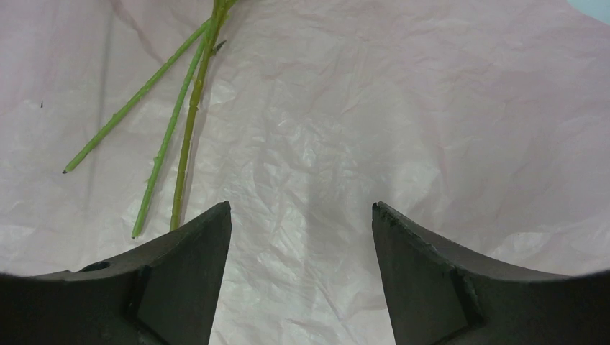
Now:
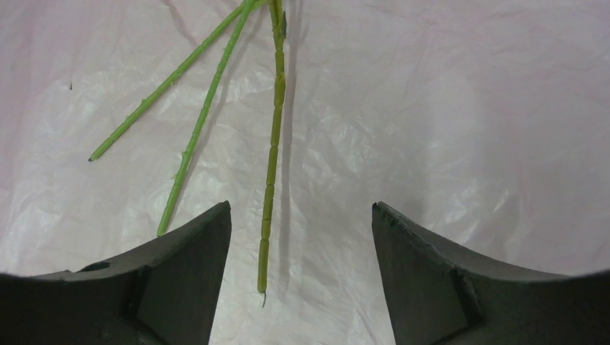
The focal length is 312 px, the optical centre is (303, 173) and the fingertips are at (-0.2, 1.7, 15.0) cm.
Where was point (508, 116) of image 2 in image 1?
[428, 112]
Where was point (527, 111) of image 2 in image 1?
[443, 106]
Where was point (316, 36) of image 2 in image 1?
[270, 53]
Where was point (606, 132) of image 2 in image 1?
[499, 120]
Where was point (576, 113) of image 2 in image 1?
[478, 107]
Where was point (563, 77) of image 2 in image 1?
[467, 80]
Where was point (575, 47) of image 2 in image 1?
[474, 56]
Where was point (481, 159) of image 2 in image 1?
[410, 147]
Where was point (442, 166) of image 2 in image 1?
[379, 155]
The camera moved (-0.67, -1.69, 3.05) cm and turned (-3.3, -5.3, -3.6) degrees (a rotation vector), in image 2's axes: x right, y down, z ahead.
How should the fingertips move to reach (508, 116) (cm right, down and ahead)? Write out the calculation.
Match in image 1: (428, 112)
Lens distortion: small
With the camera's turn undone = (428, 112) rotated by (3.3, 5.3, 3.6) degrees = (469, 99)
Shift in x = 469 - 508 = -39 px
Pixels from centre = 469 - 303 = 166 px
Depth = (focal length * move right - pixels from centre * move ahead) / shift = (312 * (-0.67) - 166 * 3.05) / (-39) = (-209.04 - 506.3) / (-39) = -715.34 / (-39) = 18.3 cm
Right of the camera: about 12.2 cm
Down from the camera: about -3.4 cm
From the fingertips = (right, down, depth) - fingertips = (12.2, -3.4, 18.3) - (-0.2, 1.7, 15.0) = (12.4, -5.1, 3.3) cm
Would closing now pinch that exact spot? no
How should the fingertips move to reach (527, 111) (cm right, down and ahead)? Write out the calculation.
Match in image 1: (443, 106)
Lens distortion: small
With the camera's turn undone = (443, 106) rotated by (3.3, 5.3, 3.6) degrees = (486, 94)
Shift in x = 486 - 527 = -41 px
Pixels from centre = 486 - 303 = 183 px
Depth = (focal length * move right - pixels from centre * move ahead) / shift = (312 * (-0.67) - 183 * 3.05) / (-41) = (-209.04 - 558.15) / (-41) = -767.19 / (-41) = 18.7 cm
Right of the camera: about 13.6 cm
Down from the camera: about -3.8 cm
From the fingertips = (right, down, depth) - fingertips = (13.6, -3.8, 18.7) - (-0.2, 1.7, 15.0) = (13.8, -5.5, 3.7) cm
Would closing now pinch that exact spot? no
